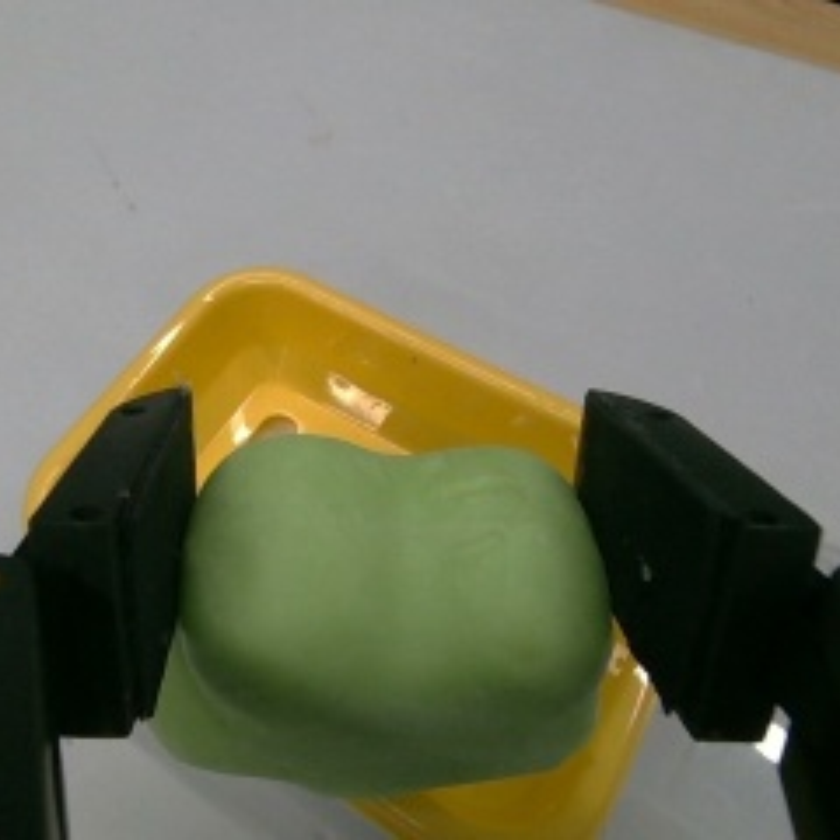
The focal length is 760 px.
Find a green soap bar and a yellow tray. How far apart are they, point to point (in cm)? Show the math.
Green soap bar: at (390, 645), depth ≈ 8.4 cm
Yellow tray: at (299, 362), depth ≈ 20.1 cm
Offset in the image plane ≈ 4.2 cm
Depth offset = 20.1 - 8.4 = 11.7 cm
Straight-line distance = sqrt(offset in the image plane^2 + depth offset^2) = sqrt(4.2^2 + 11.7^2) = 12.4 cm
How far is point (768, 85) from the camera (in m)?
0.27
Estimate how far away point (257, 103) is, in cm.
28.0
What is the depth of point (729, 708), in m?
0.07
